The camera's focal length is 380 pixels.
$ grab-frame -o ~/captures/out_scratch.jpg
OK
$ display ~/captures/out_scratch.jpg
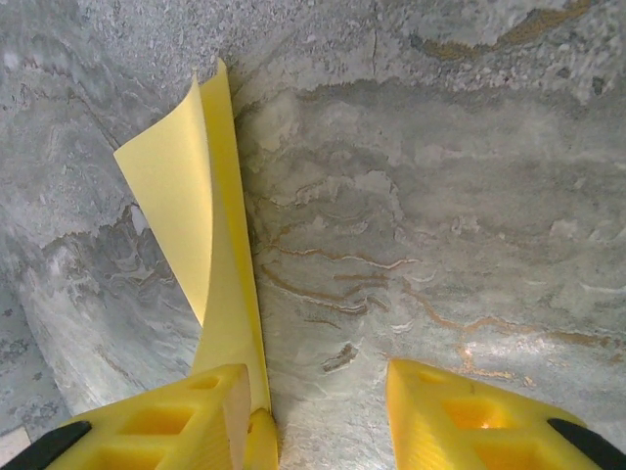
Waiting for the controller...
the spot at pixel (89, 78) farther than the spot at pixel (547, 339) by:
115 mm
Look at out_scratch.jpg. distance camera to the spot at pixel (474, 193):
98 mm
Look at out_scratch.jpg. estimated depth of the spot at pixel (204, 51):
145 mm
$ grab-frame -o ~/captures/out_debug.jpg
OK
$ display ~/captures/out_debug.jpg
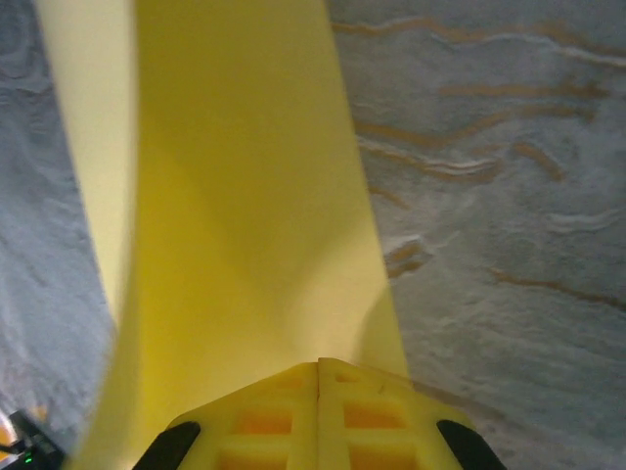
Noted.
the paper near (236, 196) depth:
97 mm
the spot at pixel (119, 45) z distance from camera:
111 mm
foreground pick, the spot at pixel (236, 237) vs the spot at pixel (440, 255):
the spot at pixel (440, 255)
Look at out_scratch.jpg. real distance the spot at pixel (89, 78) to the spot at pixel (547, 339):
247 mm
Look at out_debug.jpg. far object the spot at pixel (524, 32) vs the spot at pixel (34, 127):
the spot at pixel (34, 127)
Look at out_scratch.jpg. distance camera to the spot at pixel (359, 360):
144 mm
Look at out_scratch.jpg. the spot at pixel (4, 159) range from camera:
381 mm
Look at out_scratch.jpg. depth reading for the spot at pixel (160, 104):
176 mm
